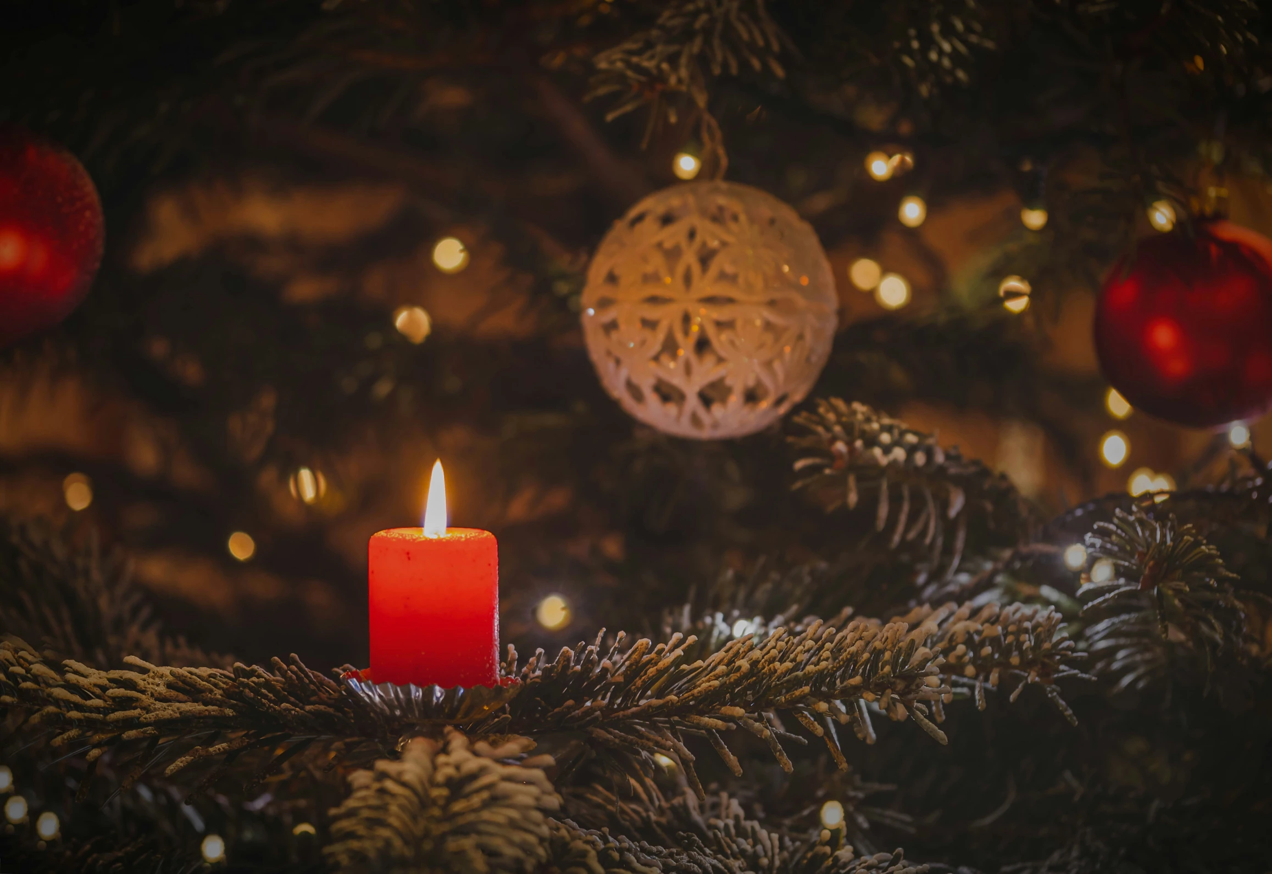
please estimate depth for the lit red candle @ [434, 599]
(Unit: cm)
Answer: 34.0 cm
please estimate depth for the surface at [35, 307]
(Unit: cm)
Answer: 45.3 cm
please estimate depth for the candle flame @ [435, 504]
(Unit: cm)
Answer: 36.2 cm
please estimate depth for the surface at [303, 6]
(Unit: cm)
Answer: 48.4 cm
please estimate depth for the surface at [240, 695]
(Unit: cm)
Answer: 31.8 cm
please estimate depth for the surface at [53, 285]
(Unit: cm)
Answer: 45.3 cm
